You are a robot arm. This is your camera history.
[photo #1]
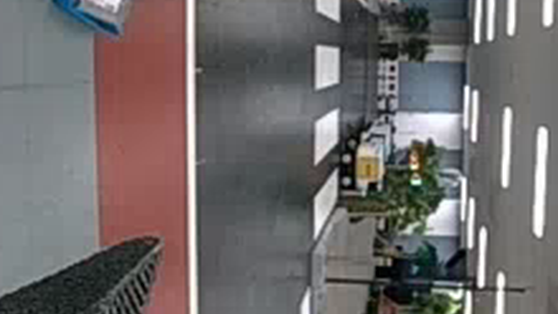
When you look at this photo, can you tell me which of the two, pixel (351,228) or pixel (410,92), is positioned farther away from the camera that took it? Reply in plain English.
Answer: Pixel (410,92) sits farther back.
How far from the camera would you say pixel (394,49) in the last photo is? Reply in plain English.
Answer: It's 13.43 metres away.
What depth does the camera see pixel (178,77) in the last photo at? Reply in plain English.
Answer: Maybe 2.91 metres.
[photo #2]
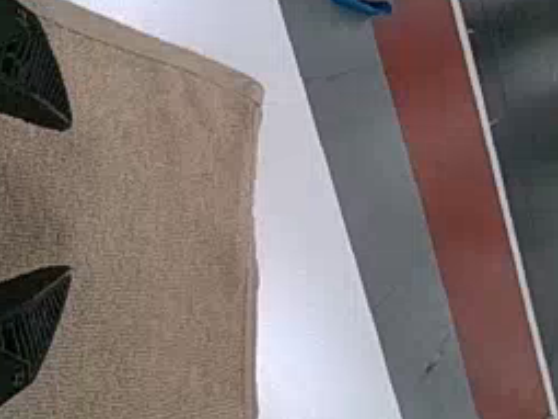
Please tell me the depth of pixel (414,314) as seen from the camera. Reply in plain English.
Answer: Maybe 1.97 metres.
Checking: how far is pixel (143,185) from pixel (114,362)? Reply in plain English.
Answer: It's about 0.09 metres.
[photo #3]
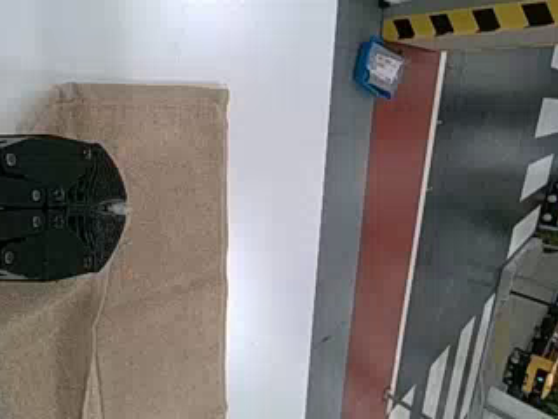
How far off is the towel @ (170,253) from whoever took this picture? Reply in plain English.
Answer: It's 0.38 metres away.
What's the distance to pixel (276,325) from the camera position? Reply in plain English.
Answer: 0.54 metres.
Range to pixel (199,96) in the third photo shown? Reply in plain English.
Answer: It's about 0.36 metres away.
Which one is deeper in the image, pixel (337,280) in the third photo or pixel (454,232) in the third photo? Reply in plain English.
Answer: Pixel (454,232) in the third photo is deeper.
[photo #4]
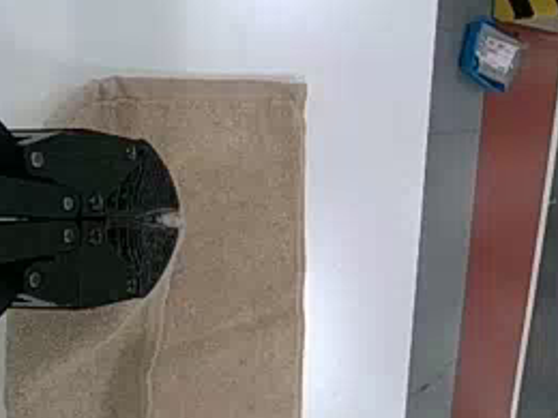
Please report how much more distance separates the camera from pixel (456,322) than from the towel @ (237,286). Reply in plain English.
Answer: It's 1.89 metres farther away.
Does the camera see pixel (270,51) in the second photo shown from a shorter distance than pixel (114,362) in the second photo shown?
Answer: No.
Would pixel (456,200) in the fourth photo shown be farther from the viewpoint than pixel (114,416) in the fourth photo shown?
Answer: Yes.
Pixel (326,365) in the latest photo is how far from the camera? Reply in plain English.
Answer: 0.48 metres from the camera.
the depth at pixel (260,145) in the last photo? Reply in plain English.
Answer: About 0.38 metres.
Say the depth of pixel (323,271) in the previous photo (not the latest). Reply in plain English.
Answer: The depth is 2.14 metres.
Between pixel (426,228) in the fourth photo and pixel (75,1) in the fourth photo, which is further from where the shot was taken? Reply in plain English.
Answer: That would be pixel (426,228) in the fourth photo.
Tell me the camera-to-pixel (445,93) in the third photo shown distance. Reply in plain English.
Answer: I'd say 2.89 metres.
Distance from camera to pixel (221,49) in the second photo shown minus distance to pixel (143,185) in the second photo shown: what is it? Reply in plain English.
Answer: It's 0.04 metres farther away.
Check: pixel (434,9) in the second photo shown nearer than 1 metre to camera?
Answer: No.
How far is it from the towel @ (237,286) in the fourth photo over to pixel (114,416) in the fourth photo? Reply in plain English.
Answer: That's roughly 0.13 metres.
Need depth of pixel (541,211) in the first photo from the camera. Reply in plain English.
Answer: I'd say 5.86 metres.
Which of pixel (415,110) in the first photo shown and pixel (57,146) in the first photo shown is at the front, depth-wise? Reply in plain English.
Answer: Pixel (57,146) in the first photo shown is nearer.
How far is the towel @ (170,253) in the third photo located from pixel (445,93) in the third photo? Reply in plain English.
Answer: It's about 2.99 metres.
